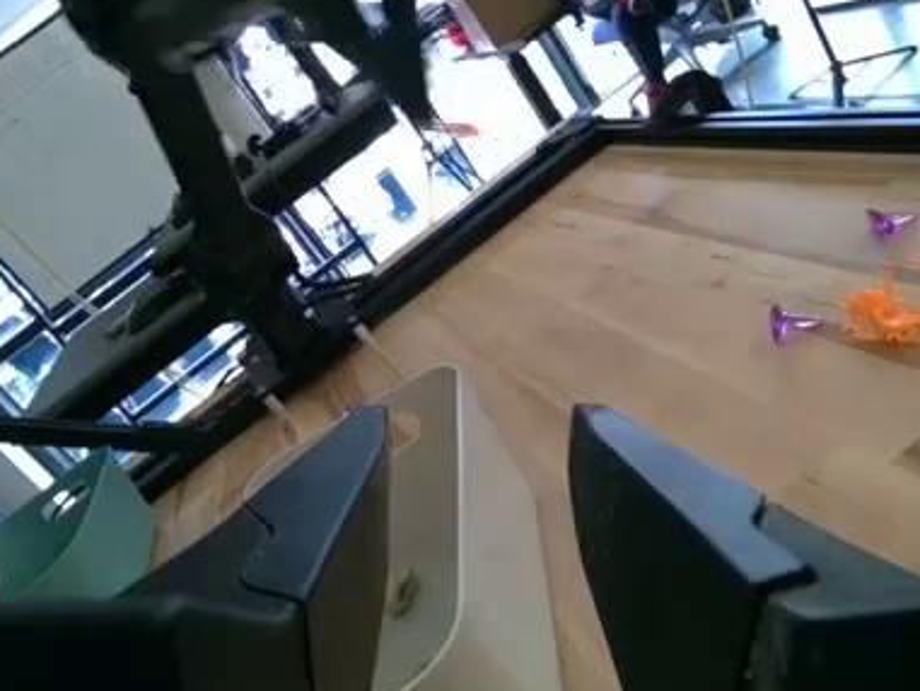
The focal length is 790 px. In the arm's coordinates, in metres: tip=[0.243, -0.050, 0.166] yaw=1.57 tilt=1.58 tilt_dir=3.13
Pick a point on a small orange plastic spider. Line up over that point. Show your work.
Small orange plastic spider: pixel (887, 322)
Spot straight below the gripper: below the picture
Offset right in the picture ≈ 0.123 m
Offset up in the picture ≈ 0.225 m
Picture right, in the arm's axes = (cos(yaw), sin(yaw)) = (cos(1.57), sin(1.57)) = (0.001, 1.000)
Picture up, in the arm's axes = (-sin(yaw), cos(yaw)) = (-1.000, 0.001)
Move = offset right * picture right + offset up * picture up = 0.123 * (0.001, 1.000) + 0.225 * (-1.000, 0.001) = (-0.225, 0.123) m
Target = tip + move = (0.243, -0.050) + (-0.225, 0.123) = (0.018, 0.073) m
Distance to move = sqrt((-0.225)^2 + 0.123^2) = 0.256 m
Lined up before the move (within 0.02 m)? 0.256 >= 0.02, so no
